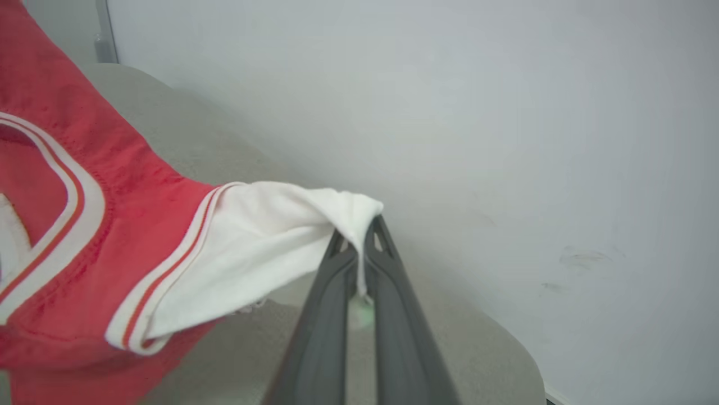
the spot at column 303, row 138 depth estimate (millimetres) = 698
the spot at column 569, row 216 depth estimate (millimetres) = 490
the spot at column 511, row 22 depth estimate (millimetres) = 401
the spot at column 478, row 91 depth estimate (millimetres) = 465
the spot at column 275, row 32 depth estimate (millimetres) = 590
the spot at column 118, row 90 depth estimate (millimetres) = 543
